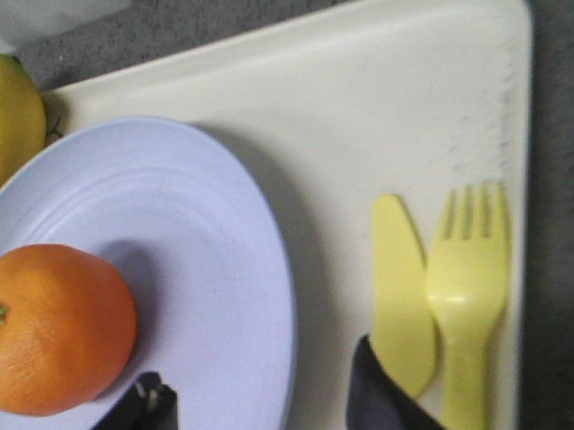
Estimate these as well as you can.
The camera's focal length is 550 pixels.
> If the image were rotated by two quarter turns, would the plate near (x=142, y=191) sit on the left or right?
[A] left
[B] right
[B] right
> The orange near (x=50, y=315) sits toward which compass direction, east or west, if this photo was taken with the camera level and looking south?
[A] east
[B] west
[A] east
